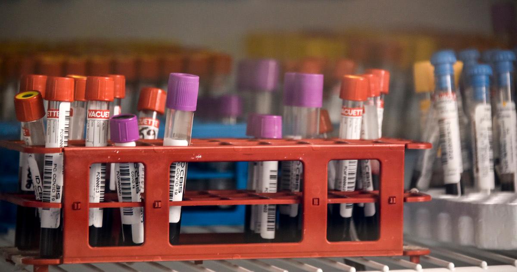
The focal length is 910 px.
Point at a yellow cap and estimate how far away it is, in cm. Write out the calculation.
Pixel: (423, 76)
Edges: (422, 61), (424, 92)
Apparent span = √((424 - 422)² + (92 - 61)²) = 31 px
True span ≈ 2.2 cm
Distance = focal length × true span / apparent span = 910 × 2.2 / 31 = 64.6 cm
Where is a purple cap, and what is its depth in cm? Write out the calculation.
Pixel: (182, 91)
Edges: (181, 110), (184, 73)
Apparent span = √((184 - 181)² + (110 - 73)²) = 37 px
True span ≈ 2.2 cm
Distance = focal length × true span / apparent span = 910 × 2.2 / 37 = 54.1 cm
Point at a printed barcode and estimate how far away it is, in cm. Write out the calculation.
Pixel: (126, 187)
Edges: (123, 163), (128, 214)
Apparent span = √((128 - 123)² + (214 - 163)²) = 51 px
True span ≈ 3.1 cm
Distance = focal length × true span / apparent span = 910 × 3.1 / 51 = 55.3 cm
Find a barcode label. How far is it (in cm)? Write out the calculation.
Pixel: (449, 136)
Edges: (445, 93), (453, 183)
Apparent span = √((453 - 445)² + (183 - 93)²) = 90 px
True span ≈ 6.1 cm
Distance = focal length × true span / apparent span = 910 × 6.1 / 90 = 61.7 cm
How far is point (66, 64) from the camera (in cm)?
76.7
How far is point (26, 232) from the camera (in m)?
0.569
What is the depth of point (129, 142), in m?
0.540
